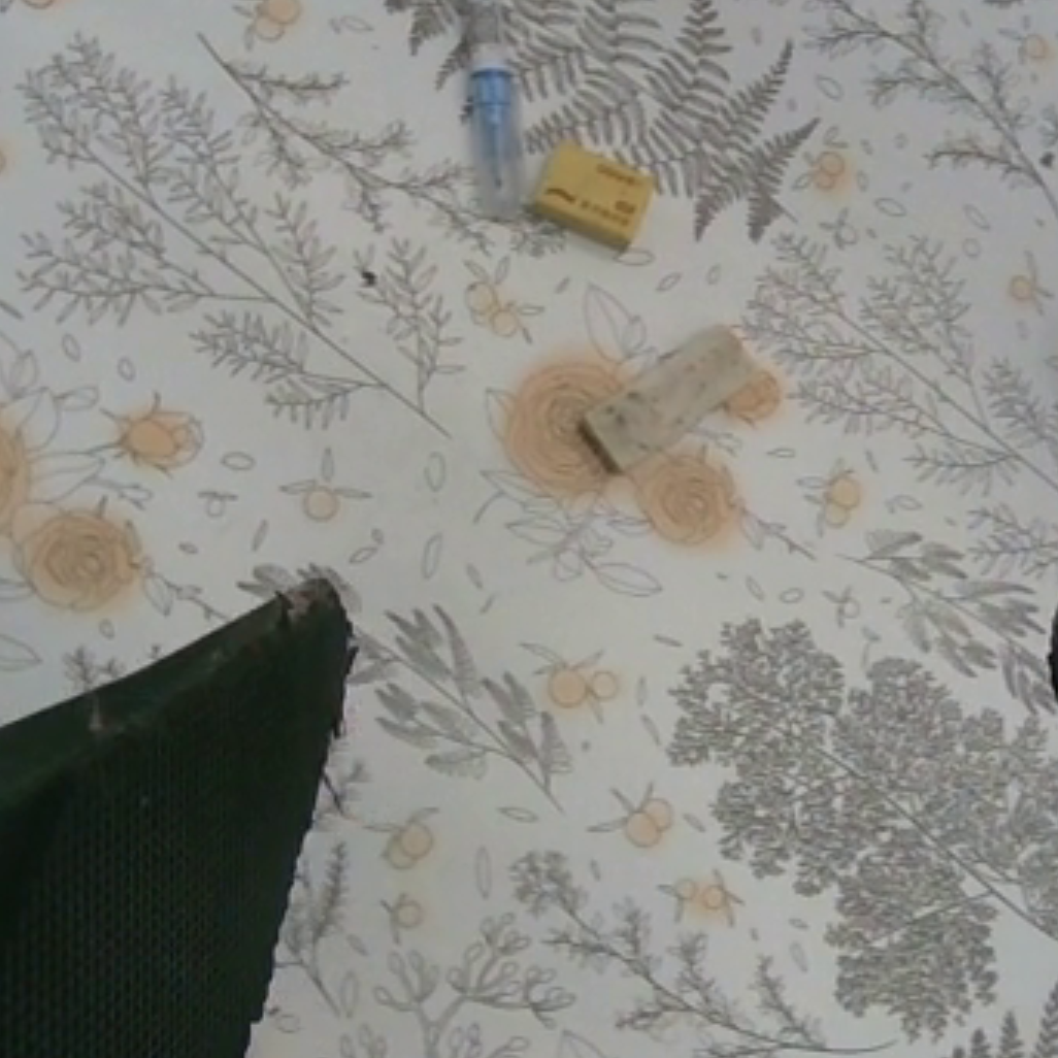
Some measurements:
Q1. Range to the blue-capped pen at (493, 81) (cm)? Roughly is fine. Write numbers in words.
A1. Thirty-seven centimetres.

Q2. Tell me if the yellow block would slide into a 1.9 centimetres opening without touching the sides.
A2. No.

Q3. depth from camera for the yellow block
(Unit: cm) Roughly is fine. Write numbers in words.
A3. Thirty-seven centimetres.

